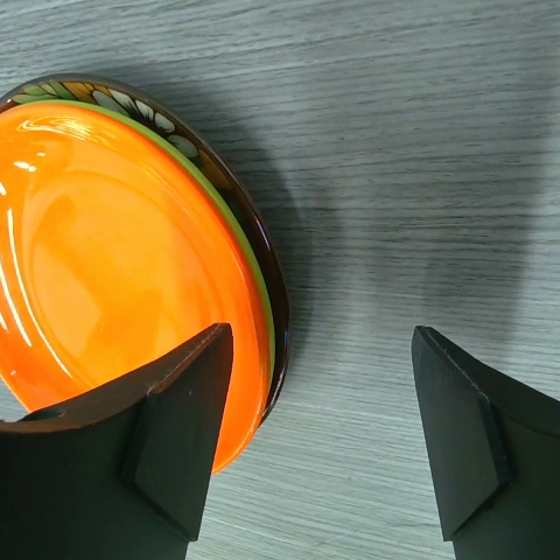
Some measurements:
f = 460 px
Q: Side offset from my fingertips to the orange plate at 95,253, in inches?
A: Left by 4 inches
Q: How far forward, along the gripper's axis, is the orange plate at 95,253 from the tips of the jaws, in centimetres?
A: 4 centimetres
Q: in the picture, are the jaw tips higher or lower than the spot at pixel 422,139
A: Lower
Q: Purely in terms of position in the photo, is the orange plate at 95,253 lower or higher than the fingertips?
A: Higher
